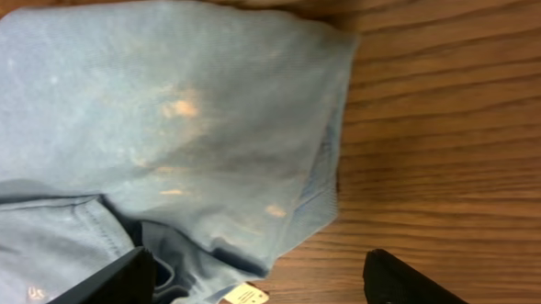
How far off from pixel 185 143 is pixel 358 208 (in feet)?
0.325

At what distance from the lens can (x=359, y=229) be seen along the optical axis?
17.2 cm

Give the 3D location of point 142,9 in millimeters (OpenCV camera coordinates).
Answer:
(-53, -59, 121)

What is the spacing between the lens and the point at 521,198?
0.154m

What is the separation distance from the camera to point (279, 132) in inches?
5.67

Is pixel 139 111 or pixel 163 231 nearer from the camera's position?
pixel 139 111

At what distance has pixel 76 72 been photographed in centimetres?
13.2

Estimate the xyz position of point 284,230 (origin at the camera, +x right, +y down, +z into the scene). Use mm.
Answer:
(8, 47, 177)

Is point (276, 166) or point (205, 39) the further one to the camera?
point (276, 166)

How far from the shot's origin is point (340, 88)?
13.5 cm

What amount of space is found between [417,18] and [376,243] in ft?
0.394

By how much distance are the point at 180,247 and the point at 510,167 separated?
183mm

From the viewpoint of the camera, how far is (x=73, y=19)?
0.403ft

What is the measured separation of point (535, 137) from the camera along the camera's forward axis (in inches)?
5.48

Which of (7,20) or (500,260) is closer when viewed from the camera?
(7,20)

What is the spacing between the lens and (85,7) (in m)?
0.125

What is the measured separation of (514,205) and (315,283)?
0.119 metres
